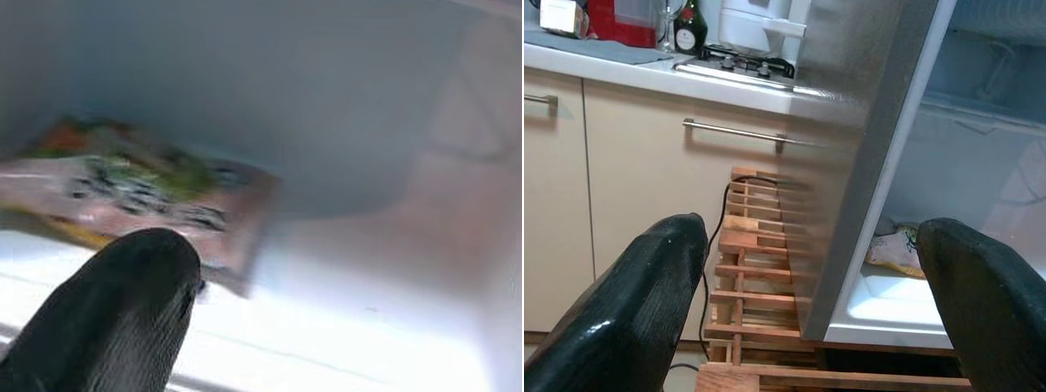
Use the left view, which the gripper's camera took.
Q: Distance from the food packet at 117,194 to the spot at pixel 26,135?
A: Best guess: 11.4 centimeters.
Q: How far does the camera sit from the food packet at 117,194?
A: 35.7 centimeters, roughly.
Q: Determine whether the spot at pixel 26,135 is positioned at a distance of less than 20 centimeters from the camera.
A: nope
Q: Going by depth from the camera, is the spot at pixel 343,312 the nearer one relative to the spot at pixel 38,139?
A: yep
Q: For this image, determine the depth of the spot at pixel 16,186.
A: About 35.1 centimeters from the camera.
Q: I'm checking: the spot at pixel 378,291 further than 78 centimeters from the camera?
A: nope
